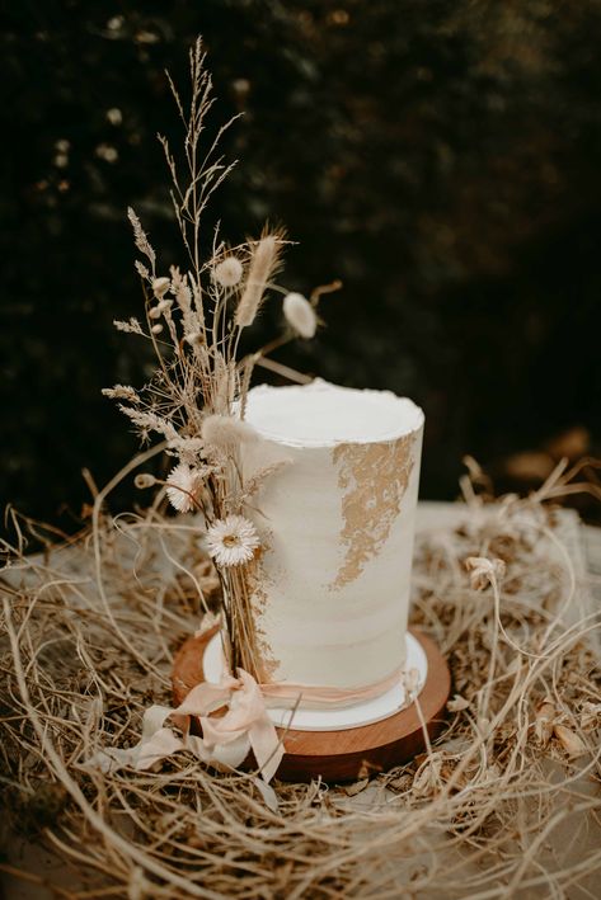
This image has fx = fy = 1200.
- the wooden cake stand at (352, 740) / the white cake board at (338, 715) distance: 22 millimetres
- range to the blush silk ribbon at (216, 730): 724 millimetres
- camera-to-white wedding cake at (332, 537) distance: 715 millimetres
- sensor-to-wooden cake stand distance: 733 millimetres
- depth reading for the white cake board: 750 millimetres
- range to the point at (385, 716): 754 millimetres
